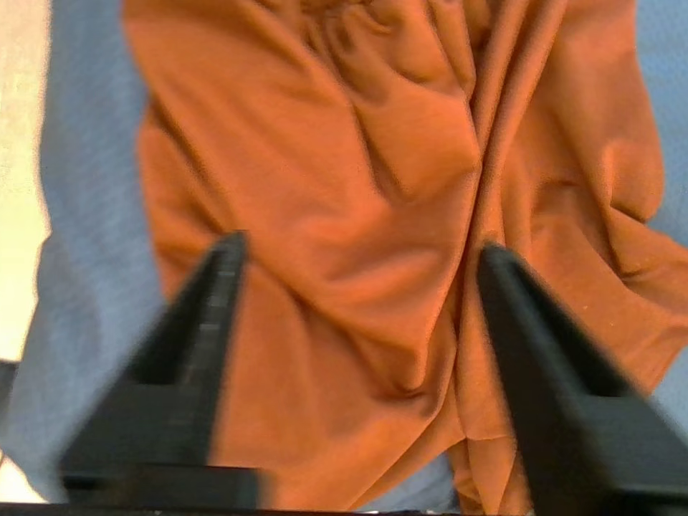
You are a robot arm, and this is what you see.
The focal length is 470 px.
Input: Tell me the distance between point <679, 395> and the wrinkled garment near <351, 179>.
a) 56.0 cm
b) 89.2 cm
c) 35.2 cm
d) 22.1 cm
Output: c) 35.2 cm
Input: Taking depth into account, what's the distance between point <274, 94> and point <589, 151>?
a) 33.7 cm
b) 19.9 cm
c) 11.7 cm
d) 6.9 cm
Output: b) 19.9 cm
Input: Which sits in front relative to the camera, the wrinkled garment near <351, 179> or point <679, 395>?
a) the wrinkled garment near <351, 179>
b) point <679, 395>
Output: a) the wrinkled garment near <351, 179>
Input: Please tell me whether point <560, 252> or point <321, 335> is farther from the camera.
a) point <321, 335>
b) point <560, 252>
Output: b) point <560, 252>
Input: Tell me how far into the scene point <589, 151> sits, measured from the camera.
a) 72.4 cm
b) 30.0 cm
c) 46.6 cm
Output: b) 30.0 cm
